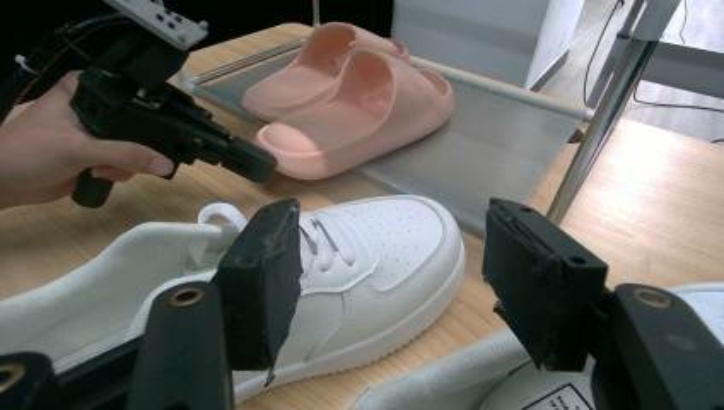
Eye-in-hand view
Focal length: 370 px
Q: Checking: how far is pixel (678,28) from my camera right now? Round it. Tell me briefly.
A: Depth: 235 centimetres.
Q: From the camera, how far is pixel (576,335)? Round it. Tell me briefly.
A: Close to 8 centimetres.
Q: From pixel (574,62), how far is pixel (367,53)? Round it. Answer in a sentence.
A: They're about 227 centimetres apart.
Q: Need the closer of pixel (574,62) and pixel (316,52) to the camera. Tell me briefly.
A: Looks like pixel (316,52).
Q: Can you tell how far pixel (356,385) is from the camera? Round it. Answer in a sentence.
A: I'd estimate 22 centimetres.
